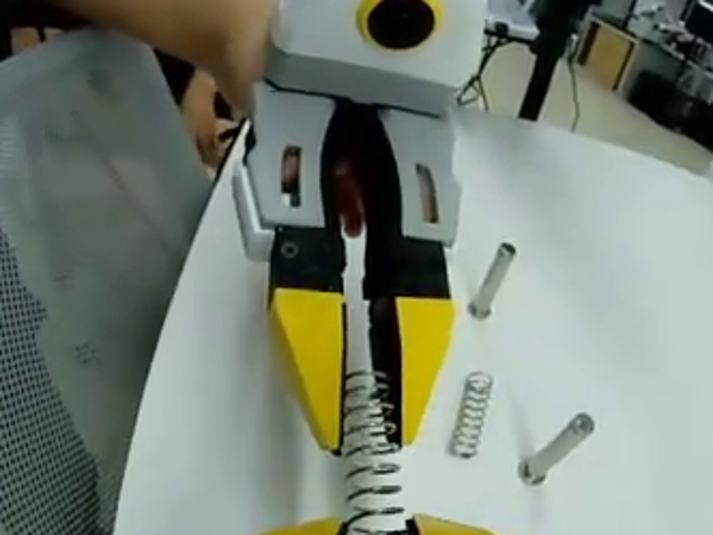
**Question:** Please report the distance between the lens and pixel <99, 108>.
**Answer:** Approx. 26.0 centimeters

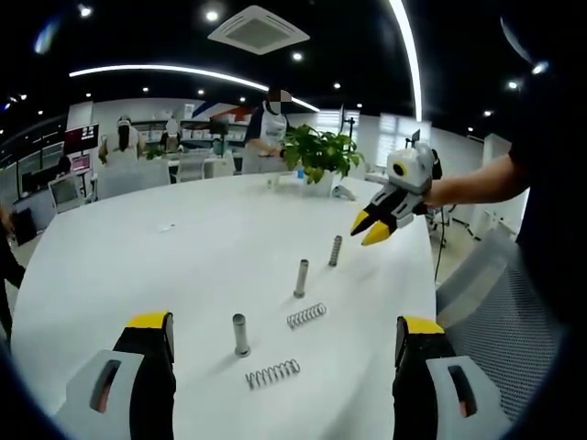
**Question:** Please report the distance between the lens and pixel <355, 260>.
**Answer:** Approx. 37.6 centimeters

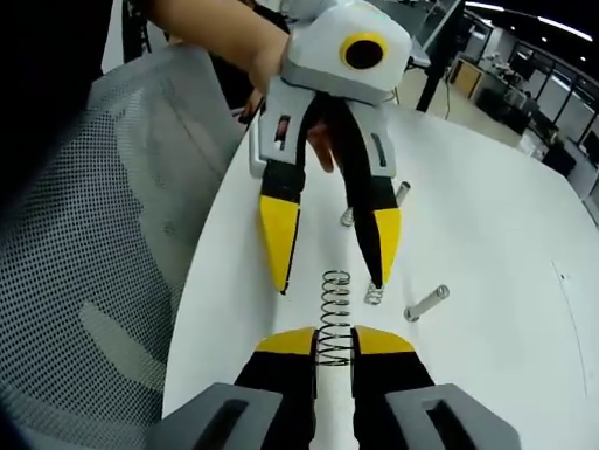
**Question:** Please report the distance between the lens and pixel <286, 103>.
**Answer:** Approx. 14.0 centimeters

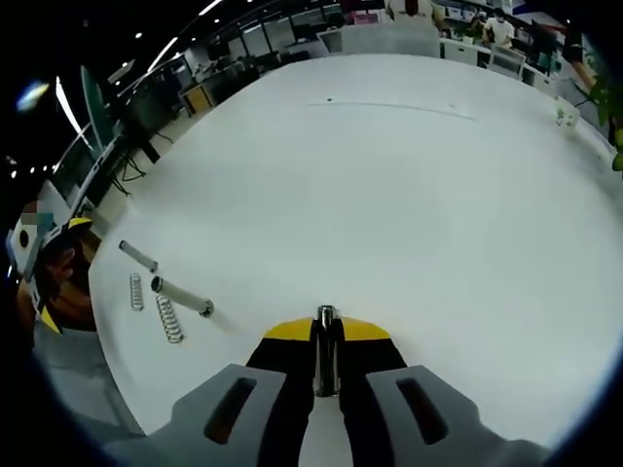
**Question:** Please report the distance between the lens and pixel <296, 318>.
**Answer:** Approx. 13.1 centimeters

